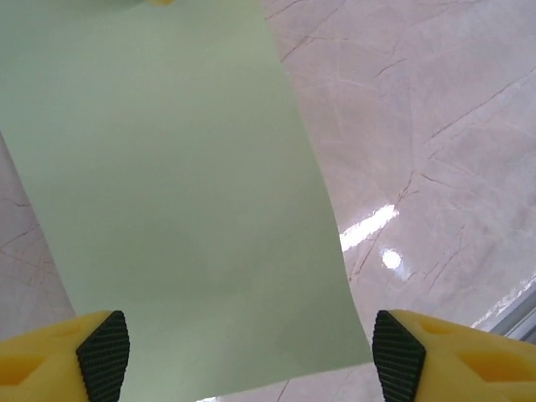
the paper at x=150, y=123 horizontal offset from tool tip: Left 0.037m
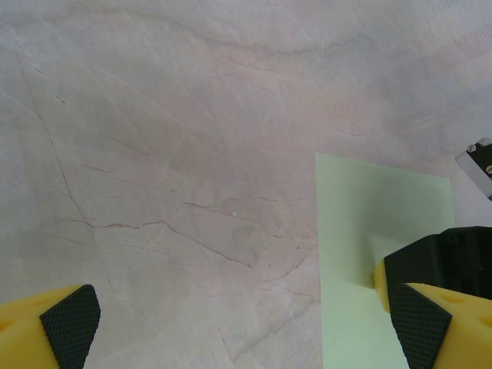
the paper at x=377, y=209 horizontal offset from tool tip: Right 0.111m
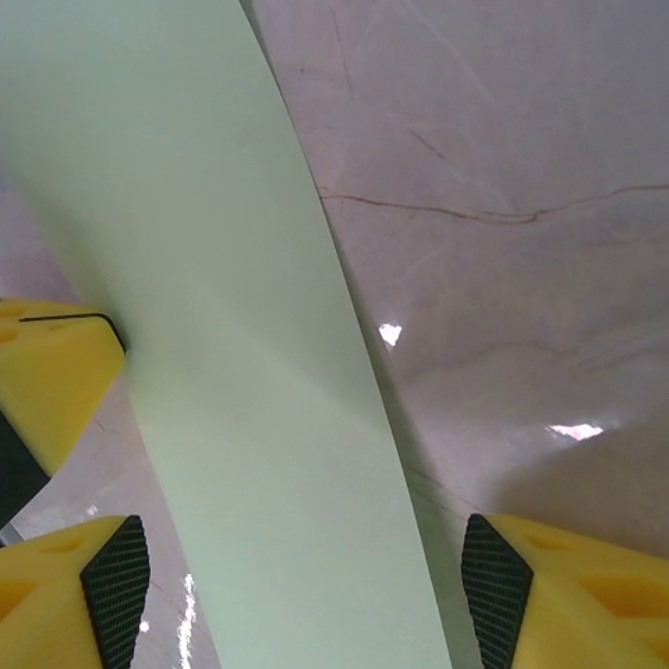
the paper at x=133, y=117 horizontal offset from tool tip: Left 0.038m
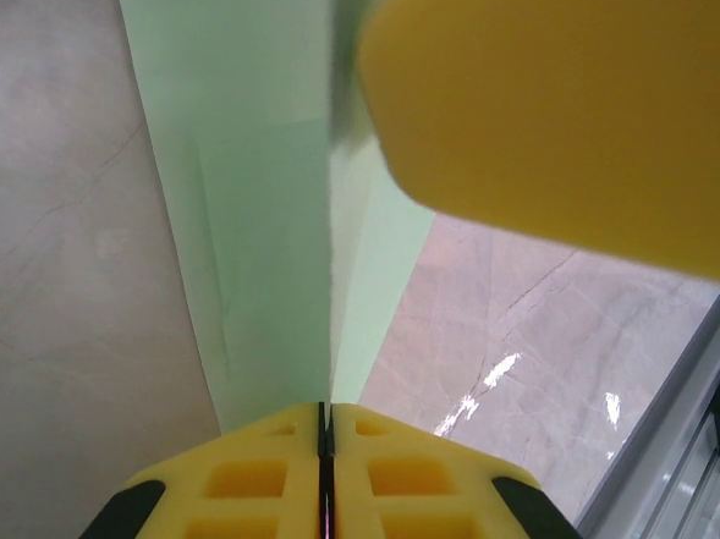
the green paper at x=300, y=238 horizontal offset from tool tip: Left 0.006m
